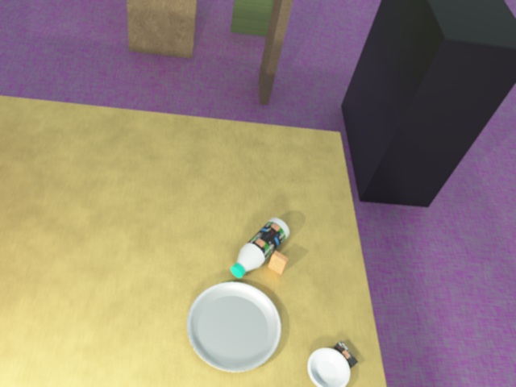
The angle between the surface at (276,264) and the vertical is 0 deg.
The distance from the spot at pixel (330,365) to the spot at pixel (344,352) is 37 millimetres.
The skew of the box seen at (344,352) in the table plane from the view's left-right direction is 55 deg.
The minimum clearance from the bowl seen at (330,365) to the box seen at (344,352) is 7 millimetres.
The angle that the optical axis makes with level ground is 50 deg.
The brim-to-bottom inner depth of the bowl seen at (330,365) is 16 millimetres.
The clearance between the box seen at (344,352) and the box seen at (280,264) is 187 millimetres.
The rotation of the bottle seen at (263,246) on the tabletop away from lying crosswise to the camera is 53 deg.
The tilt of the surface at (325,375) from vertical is 90 deg.
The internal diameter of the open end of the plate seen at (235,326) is 181 millimetres.
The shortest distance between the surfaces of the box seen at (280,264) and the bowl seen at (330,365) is 183 millimetres.
